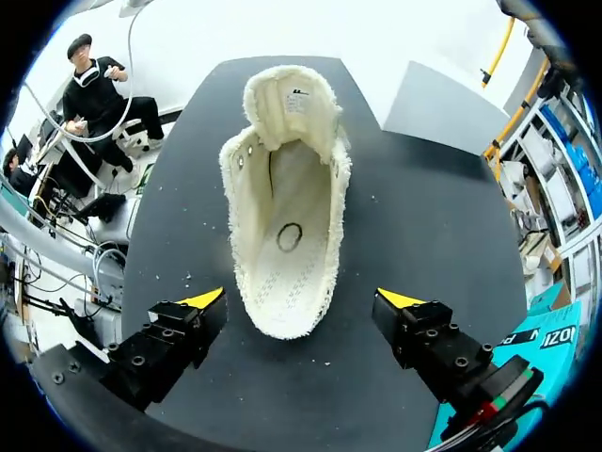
Q1. I'm about to grab the shoe at 286,217. How wide is it in cm? Tell me briefly.
A1. Maybe 8.1 cm.

Q2. Say the depth of the shoe at 286,217. Give it in cm. Tell me briefly.
A2. About 20.1 cm.

